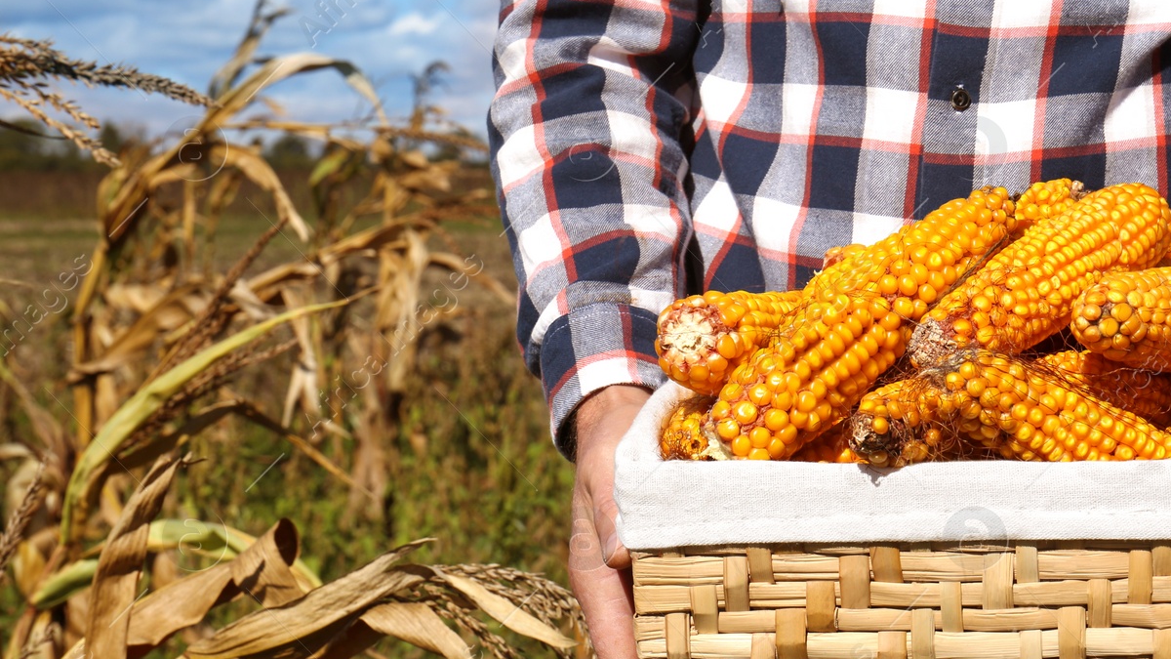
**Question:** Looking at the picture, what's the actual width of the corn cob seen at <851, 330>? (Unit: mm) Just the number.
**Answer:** 56

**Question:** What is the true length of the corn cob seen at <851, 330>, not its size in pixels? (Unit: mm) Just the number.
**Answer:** 185

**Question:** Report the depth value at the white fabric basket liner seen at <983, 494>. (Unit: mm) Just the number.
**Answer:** 795

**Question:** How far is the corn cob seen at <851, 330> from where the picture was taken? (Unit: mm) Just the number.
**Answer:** 834

